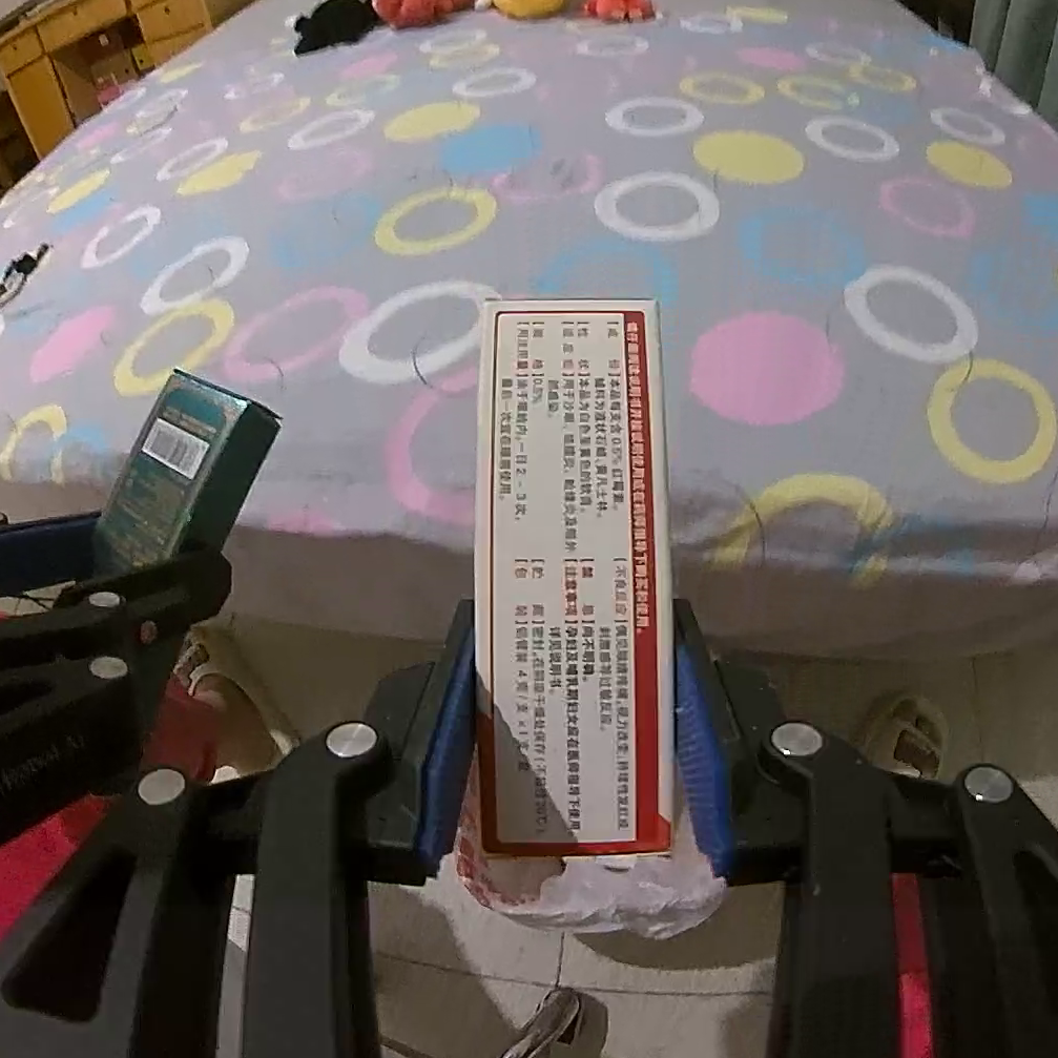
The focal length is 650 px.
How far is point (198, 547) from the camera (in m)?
0.146
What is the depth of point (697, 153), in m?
0.572
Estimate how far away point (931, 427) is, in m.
0.356
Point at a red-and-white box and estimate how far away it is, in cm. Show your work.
Pixel: (575, 548)
Endpoints: (476, 578), (669, 576)
Span in pixels = √((669 − 476)² + (578 − 576)²) = 193 px
Physical span ≈ 3.2 cm
Depth = focal length × physical span ÷ span in pixels = 650 × 3.2 ÷ 193 = 10.8 cm
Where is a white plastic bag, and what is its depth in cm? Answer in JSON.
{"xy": [644, 894], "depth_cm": 39.9}
